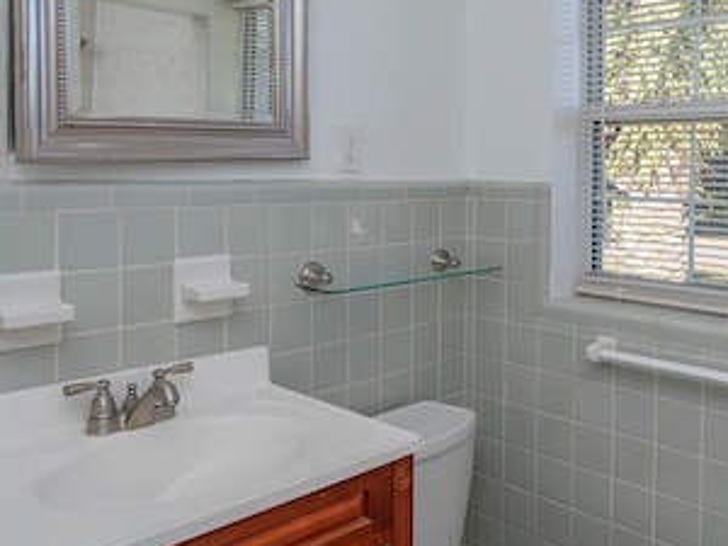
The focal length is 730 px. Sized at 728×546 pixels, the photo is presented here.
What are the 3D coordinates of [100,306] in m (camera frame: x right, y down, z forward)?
(-0.48, 0.05, 1.46)

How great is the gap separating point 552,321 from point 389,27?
0.90 m

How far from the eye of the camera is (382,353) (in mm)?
1967

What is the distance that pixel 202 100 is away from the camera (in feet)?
5.08

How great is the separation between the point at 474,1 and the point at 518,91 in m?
0.32

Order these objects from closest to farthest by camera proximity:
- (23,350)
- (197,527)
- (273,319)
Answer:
1. (197,527)
2. (23,350)
3. (273,319)

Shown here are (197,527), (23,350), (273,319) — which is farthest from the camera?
(273,319)

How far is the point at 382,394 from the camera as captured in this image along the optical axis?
6.50 feet

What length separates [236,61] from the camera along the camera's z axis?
1.59 meters

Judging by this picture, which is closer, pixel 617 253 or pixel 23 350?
pixel 23 350

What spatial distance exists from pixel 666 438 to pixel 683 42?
0.98 meters

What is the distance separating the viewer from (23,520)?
3.60 feet

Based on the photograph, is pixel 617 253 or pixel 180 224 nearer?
pixel 180 224

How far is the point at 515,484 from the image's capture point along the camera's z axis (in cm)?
211

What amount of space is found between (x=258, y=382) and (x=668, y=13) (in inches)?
53.1

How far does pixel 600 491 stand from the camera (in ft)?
6.26

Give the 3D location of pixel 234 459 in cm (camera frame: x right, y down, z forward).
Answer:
(-23, 34, 148)

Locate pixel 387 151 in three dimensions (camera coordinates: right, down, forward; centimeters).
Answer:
(7, -33, 193)

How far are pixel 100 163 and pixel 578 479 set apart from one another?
1393 millimetres

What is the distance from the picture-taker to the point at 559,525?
6.60 feet

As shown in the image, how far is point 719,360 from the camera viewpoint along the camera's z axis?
63.9 inches

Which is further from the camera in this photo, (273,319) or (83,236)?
(273,319)

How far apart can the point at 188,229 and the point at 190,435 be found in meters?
0.40
